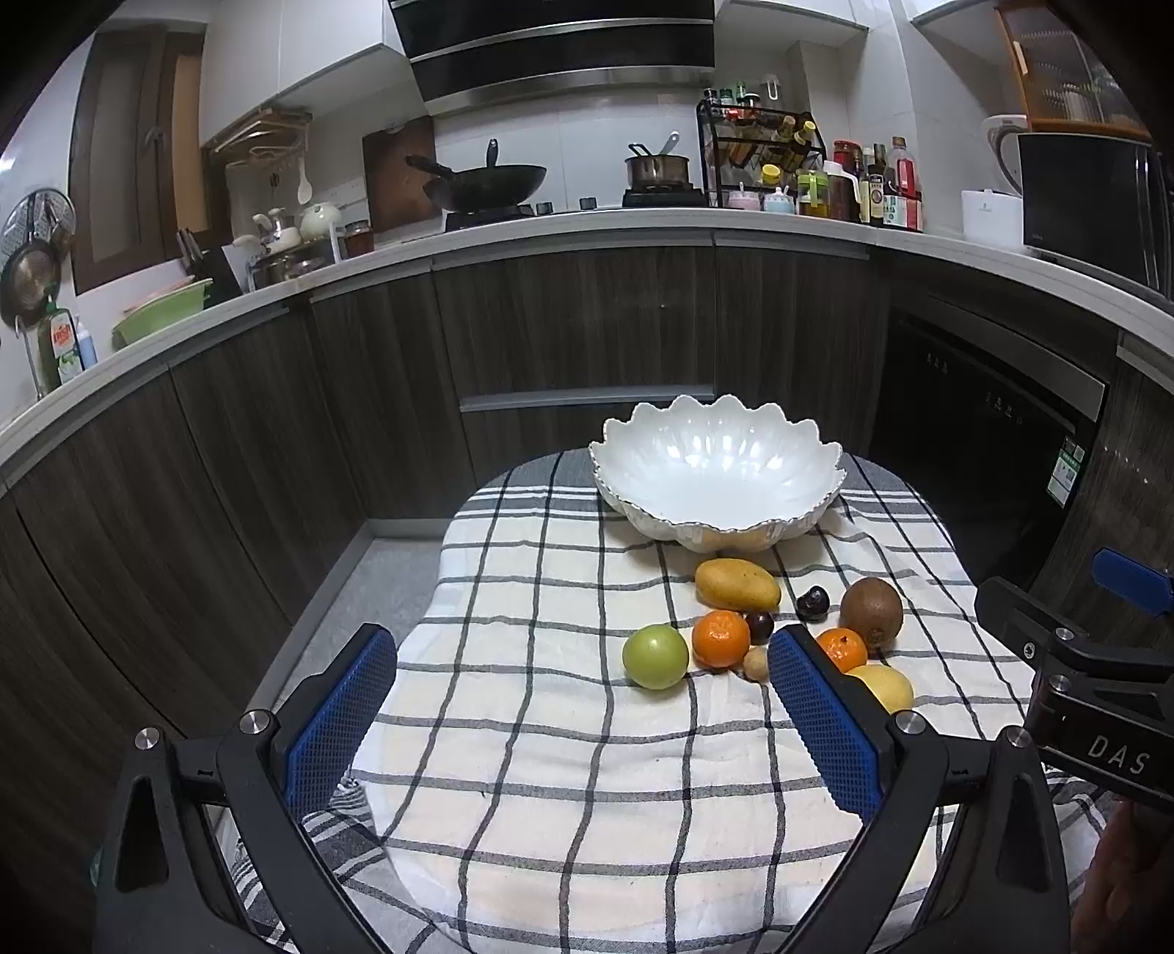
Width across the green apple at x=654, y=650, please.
4.6 centimetres
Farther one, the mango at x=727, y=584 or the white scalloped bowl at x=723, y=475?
the white scalloped bowl
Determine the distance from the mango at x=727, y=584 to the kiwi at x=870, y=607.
12.3 centimetres
